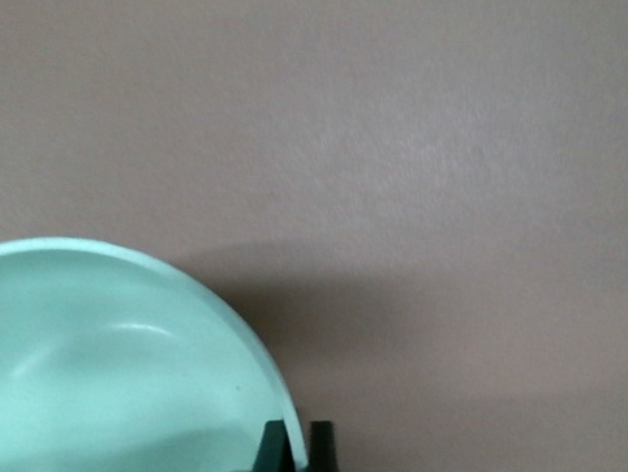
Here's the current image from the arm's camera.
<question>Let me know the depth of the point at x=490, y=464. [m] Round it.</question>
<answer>about 0.17 metres</answer>
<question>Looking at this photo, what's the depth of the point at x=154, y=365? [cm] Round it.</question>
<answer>about 17 centimetres</answer>
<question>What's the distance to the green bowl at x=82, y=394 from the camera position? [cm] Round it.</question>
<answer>about 17 centimetres</answer>
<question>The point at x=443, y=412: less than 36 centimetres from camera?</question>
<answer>yes</answer>
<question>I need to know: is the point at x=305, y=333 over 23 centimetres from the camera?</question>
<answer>no</answer>
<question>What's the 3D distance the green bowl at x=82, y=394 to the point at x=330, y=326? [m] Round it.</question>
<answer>about 0.09 metres</answer>
